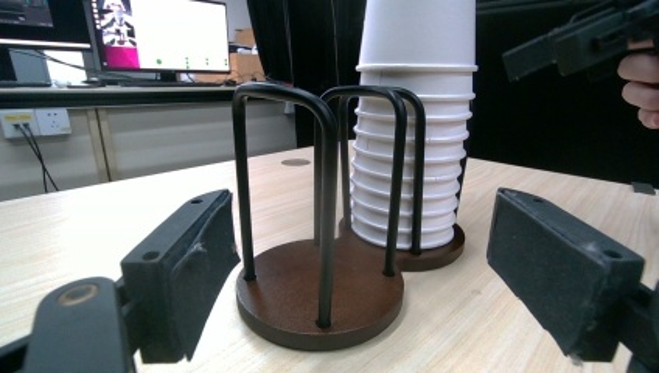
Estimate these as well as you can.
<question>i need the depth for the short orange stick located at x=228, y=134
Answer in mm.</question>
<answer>no short orange stick visible</answer>
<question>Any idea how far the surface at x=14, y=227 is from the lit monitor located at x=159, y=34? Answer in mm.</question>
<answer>1192 mm</answer>
